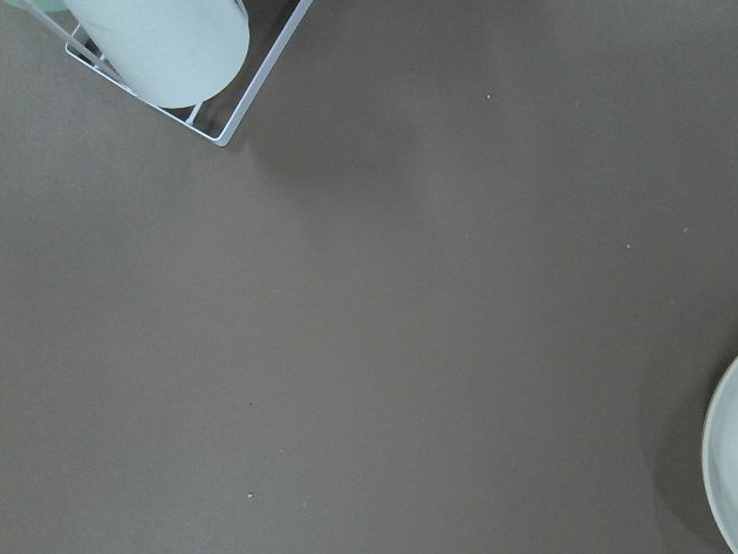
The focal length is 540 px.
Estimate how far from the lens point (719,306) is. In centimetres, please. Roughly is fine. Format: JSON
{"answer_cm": 36}
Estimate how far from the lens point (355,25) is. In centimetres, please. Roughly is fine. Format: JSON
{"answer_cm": 38}
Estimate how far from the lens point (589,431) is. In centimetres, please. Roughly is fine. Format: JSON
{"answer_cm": 36}
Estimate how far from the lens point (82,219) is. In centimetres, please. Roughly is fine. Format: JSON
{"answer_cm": 38}
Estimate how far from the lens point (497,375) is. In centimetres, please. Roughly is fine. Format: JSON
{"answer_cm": 36}
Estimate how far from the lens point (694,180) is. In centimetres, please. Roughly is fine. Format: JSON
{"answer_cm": 36}
